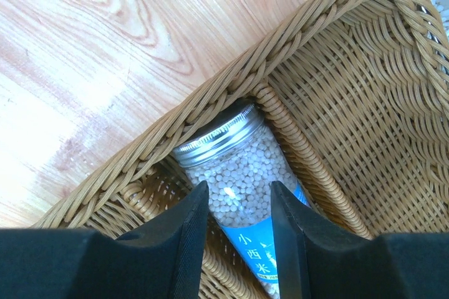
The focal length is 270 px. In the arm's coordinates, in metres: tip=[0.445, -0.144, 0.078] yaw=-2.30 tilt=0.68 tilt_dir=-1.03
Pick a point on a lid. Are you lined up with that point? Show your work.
Lid: at (238, 121)
Where the gripper would land if it went straight down: (244, 185)
Gap right in the image ≈ -0.004 m
Gap up in the image ≈ 0.036 m
Image right, in the arm's axes = (cos(yaw), sin(yaw)) = (cos(-2.30), sin(-2.30)) = (-0.666, -0.746)
Image up, in the arm's axes = (-sin(yaw), cos(yaw)) = (0.746, -0.666)
Move = gap right · image right + gap up · image up = -0.004 · (-0.666, -0.746) + 0.036 · (0.746, -0.666) = (0.030, -0.021) m
Target = tip + move = (0.445, -0.144) + (0.030, -0.021) = (0.475, -0.165) m
Length of the move = √(0.030² + (-0.021)²) = 0.037 m
Lined up (within 0.02 m)? 0.037 ≥ 0.02, so no
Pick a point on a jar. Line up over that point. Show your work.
Jar: at (231, 157)
Where the gripper would land if it went straight down: (244, 185)
Gap right in the image ≈ -0.008 m
Gap up in the image ≈ 0.016 m
Image right, in the arm's axes = (cos(yaw), sin(yaw)) = (cos(-2.30), sin(-2.30)) = (-0.666, -0.746)
Image up, in the arm's axes = (-sin(yaw), cos(yaw)) = (0.746, -0.666)
Move = gap right · image right + gap up · image up = -0.008 · (-0.666, -0.746) + 0.016 · (0.746, -0.666) = (0.017, -0.005) m
Target = tip + move = (0.445, -0.144) + (0.017, -0.005) = (0.462, -0.149) m
Length of the move = √(0.017² + (-0.005)²) = 0.018 m
Lined up before the move (within 0.02 m)? 0.018 < 0.02, so yes
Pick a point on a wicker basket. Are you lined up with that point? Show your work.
Wicker basket: at (352, 76)
Where the gripper would land if it went straight down: (244, 185)
Gap right in the image ≈ 0.095 m
Gap up in the image ≈ 0.063 m
Image right, in the arm's axes = (cos(yaw), sin(yaw)) = (cos(-2.30), sin(-2.30)) = (-0.666, -0.746)
Image up, in the arm's axes = (-sin(yaw), cos(yaw)) = (0.746, -0.666)
Move = gap right · image right + gap up · image up = 0.095 · (-0.666, -0.746) + 0.063 · (0.746, -0.666) = (-0.016, -0.113) m
Target = tip + move = (0.445, -0.144) + (-0.016, -0.113) = (0.429, -0.257) m
Length of the move = √((-0.016)² + (-0.113)²) = 0.114 m
Lined up (within 0.02 m)? 0.114 ≥ 0.02, so no
